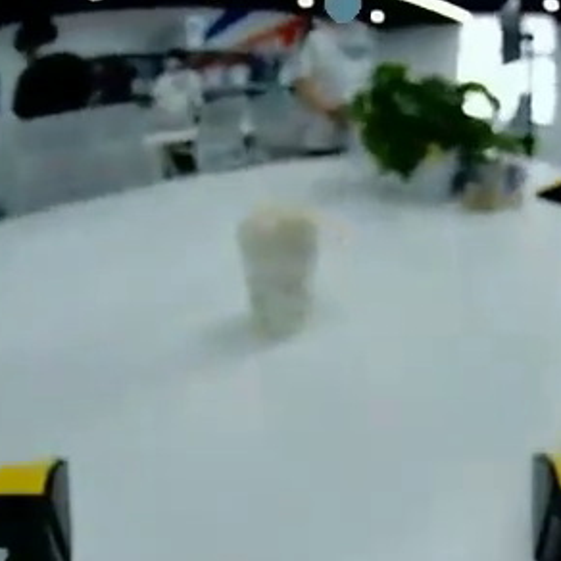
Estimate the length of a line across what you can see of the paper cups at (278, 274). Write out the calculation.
Real size ~ 5.9 cm
Edges: (244, 274), (312, 274)
Size in pixels = 312 - 244 = 68 px
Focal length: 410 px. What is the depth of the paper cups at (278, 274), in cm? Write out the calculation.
Distance from the camera = focal length * real size / size in pixels = 410 * 5.9 / 68 = 35.6 cm
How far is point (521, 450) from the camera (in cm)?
23.9
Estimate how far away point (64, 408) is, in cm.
28.9
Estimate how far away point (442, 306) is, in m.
0.433
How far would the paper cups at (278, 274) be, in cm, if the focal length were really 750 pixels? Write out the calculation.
Distance from the camera = focal length * real size / size in pixels = 750 * 5.9 / 68 = 65.1 cm
